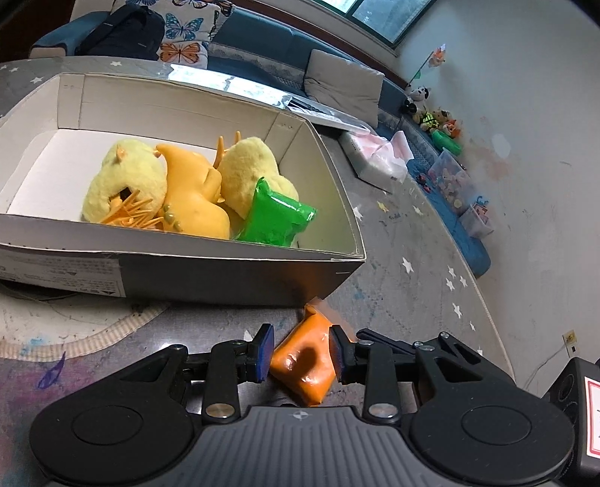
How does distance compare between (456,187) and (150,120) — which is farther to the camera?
(456,187)

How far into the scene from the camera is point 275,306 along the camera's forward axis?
0.214m

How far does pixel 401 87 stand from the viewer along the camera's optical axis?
7.087 ft

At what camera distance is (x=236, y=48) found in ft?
4.300

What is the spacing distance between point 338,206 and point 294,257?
0.081 meters

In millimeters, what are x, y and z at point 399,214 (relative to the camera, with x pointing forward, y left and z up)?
(427, -158, 81)

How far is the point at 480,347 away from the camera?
345 mm

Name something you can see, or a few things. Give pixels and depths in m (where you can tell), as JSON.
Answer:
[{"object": "round mat", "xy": [75, 330], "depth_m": 0.126}, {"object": "green packet", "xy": [273, 217], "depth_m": 0.182}, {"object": "orange toy", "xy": [191, 198], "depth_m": 0.166}, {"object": "black bag", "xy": [124, 32]}, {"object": "cardboard box", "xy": [210, 273], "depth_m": 0.139}, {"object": "orange packet", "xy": [303, 355], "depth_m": 0.177}]

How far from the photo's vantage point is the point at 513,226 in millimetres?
1516

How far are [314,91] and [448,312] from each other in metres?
1.768

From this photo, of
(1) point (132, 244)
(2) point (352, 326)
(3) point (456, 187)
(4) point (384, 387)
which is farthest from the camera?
(3) point (456, 187)

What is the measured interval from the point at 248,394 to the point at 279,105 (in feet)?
1.555

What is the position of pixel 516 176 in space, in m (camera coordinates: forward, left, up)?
(1.459, -1.512, 0.620)

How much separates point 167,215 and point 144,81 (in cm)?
16.2

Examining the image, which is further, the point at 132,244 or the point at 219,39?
the point at 219,39

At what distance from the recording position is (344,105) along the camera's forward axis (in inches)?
65.94

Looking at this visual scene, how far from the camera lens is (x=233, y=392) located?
7.0 centimetres

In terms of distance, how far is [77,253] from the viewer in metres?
0.094
